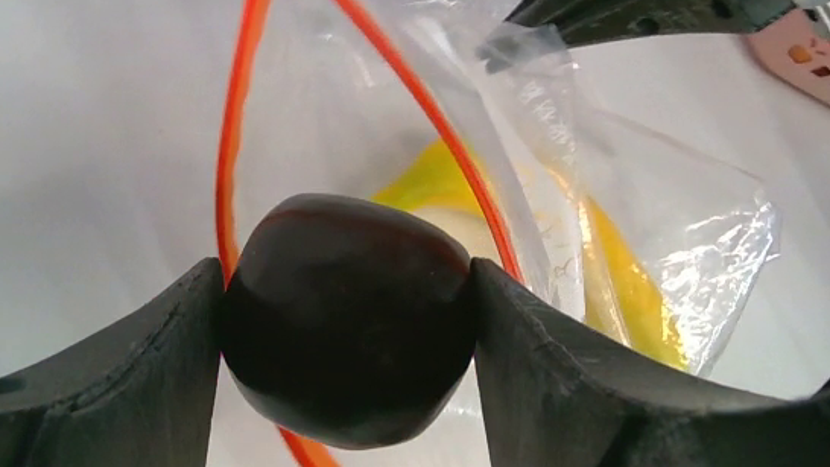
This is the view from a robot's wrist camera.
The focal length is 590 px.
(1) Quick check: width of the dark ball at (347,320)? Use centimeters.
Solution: 5.5
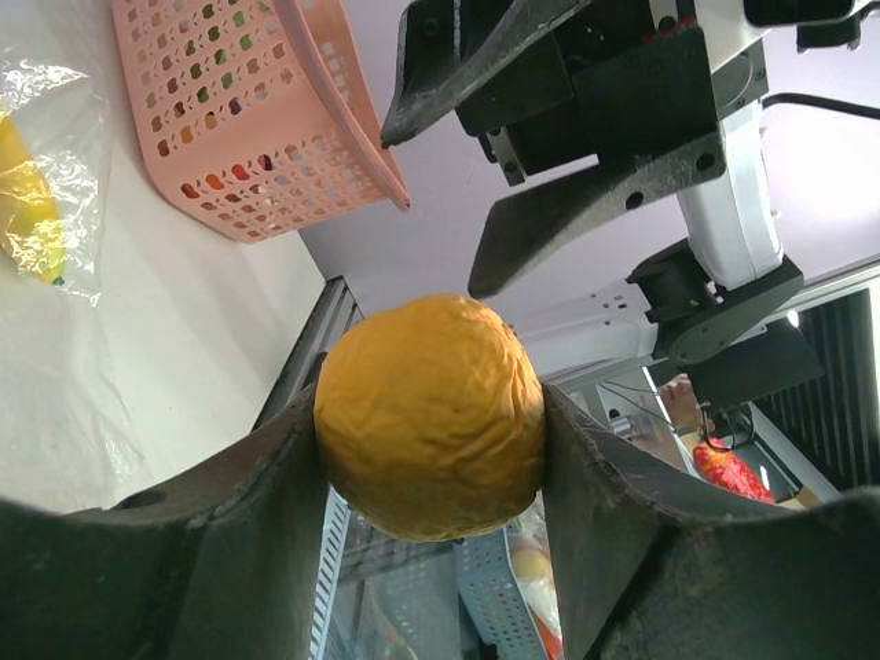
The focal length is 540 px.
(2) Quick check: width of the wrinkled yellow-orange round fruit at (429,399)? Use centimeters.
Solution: 5.0
